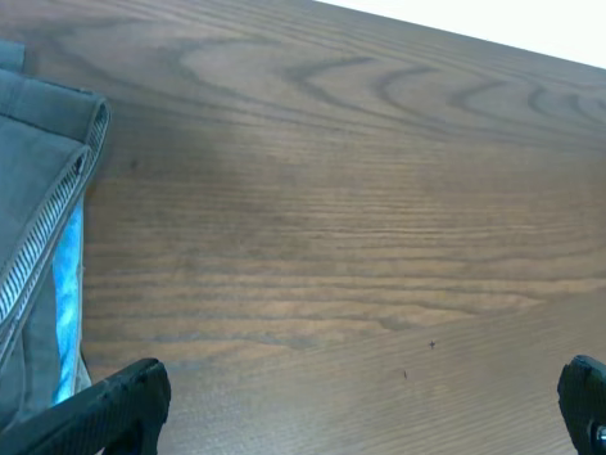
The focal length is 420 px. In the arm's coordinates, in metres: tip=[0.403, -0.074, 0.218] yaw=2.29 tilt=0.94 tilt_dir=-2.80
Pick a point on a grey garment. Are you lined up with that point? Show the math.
Grey garment: pixel (31, 122)
Going straight down, the gripper lands at: (212, 394)
Offset right in the picture ≈ -0.128 m
Offset up in the picture ≈ 0.140 m
Picture right, in the arm's axes = (cos(yaw), sin(yaw)) = (cos(2.29), sin(2.29)) = (-0.659, 0.752)
Picture up, in the arm's axes = (-sin(yaw), cos(yaw)) = (-0.752, -0.659)
Move = offset right × picture right + offset up × picture up = -0.128 × (-0.659, 0.752) + 0.140 × (-0.752, -0.659) = (-0.021, -0.189) m
Target = tip + move = (0.403, -0.074) + (-0.021, -0.189) = (0.382, -0.263) m
Length of the move = √((-0.021)² + (-0.189)²) = 0.190 m
Lined up (within 0.02 m)? 0.190 ≥ 0.02, so no
